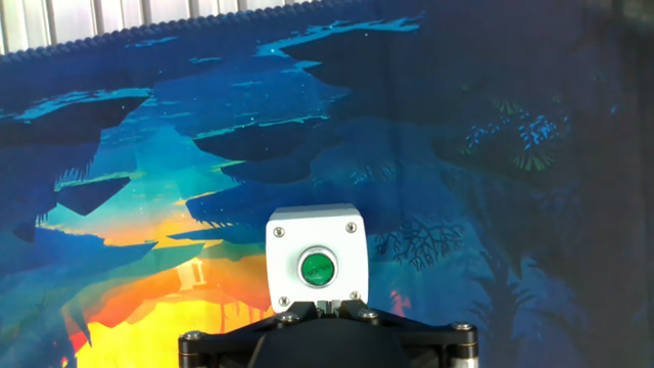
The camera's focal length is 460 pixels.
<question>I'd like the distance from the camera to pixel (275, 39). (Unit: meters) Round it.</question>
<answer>0.39 m</answer>
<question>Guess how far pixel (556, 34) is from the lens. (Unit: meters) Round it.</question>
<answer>0.40 m</answer>
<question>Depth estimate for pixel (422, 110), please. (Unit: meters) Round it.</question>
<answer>0.40 m</answer>
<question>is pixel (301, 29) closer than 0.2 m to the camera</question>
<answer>No</answer>
